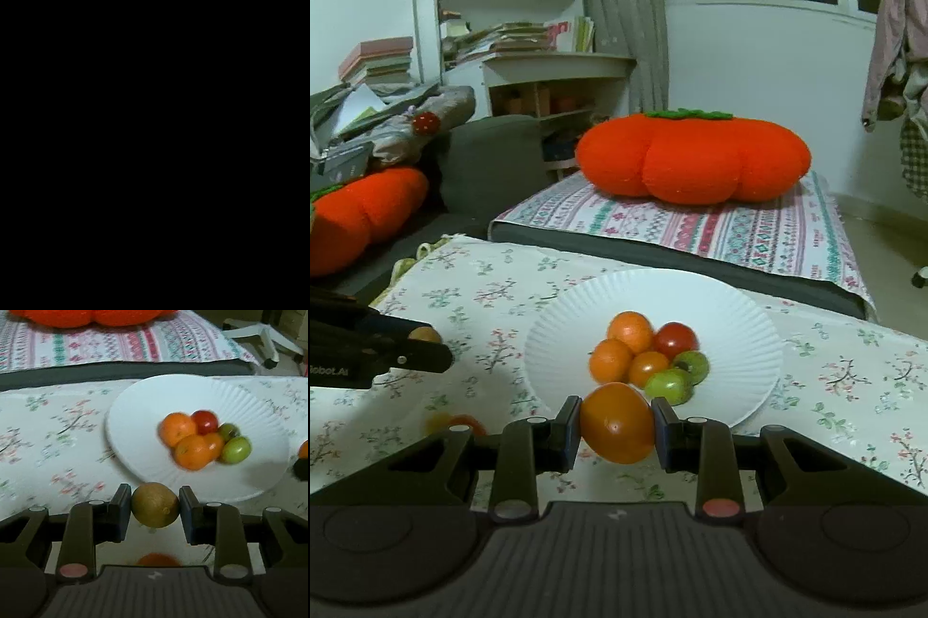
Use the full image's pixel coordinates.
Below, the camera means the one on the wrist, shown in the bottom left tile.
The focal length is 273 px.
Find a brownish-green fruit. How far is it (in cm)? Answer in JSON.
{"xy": [154, 519], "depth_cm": 14.0}
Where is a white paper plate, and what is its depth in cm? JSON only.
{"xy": [239, 402], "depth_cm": 35.9}
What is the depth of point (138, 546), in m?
0.224
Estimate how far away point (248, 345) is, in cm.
149.0
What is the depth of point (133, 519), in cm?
24.4
